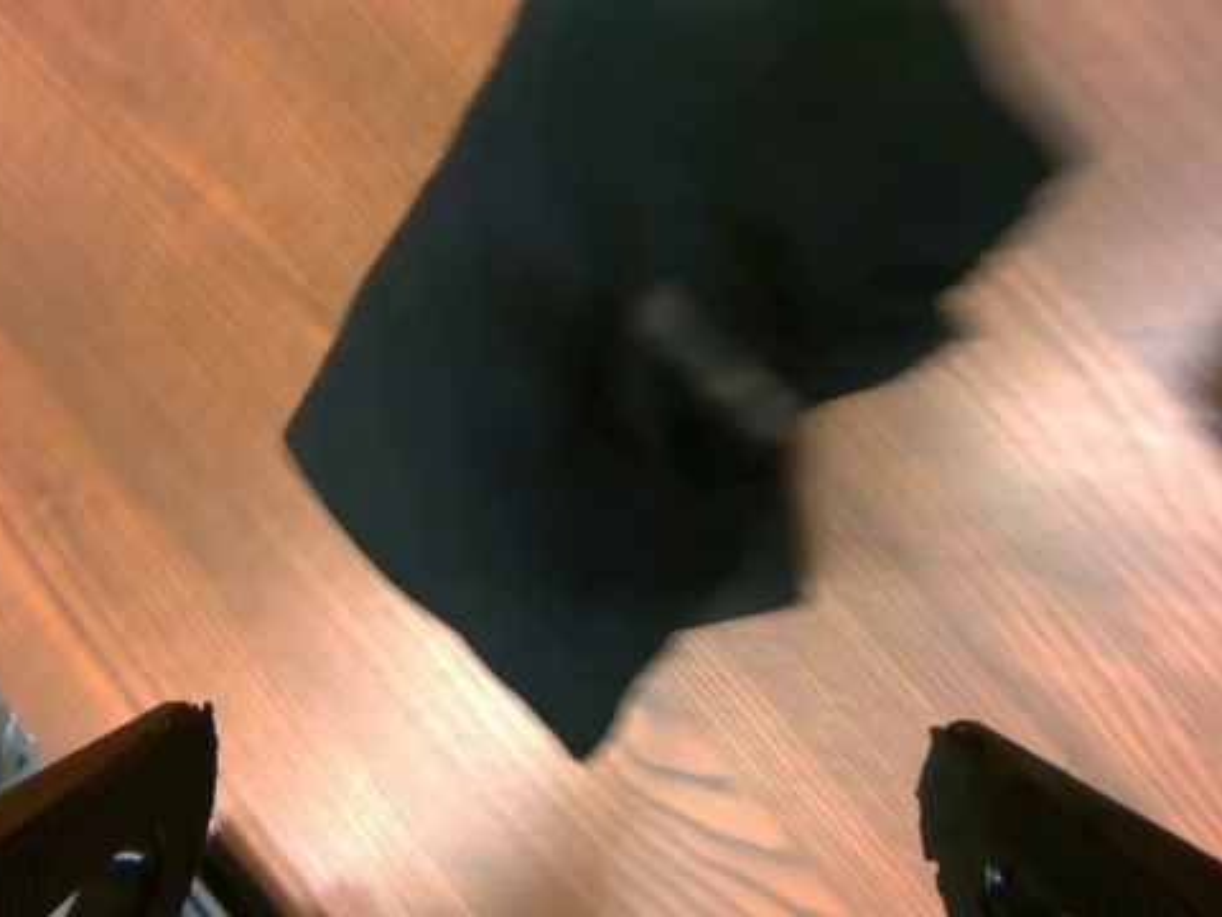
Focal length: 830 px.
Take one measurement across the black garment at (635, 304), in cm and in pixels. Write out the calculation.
Real span ≈ 12.5 cm
Opposite edges: (428, 181), (802, 404)
Span in the image = √((802 - 428)² + (404 - 181)²) = 435 px
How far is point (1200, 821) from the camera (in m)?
0.221
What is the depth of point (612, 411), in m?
0.226
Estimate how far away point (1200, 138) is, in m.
0.192
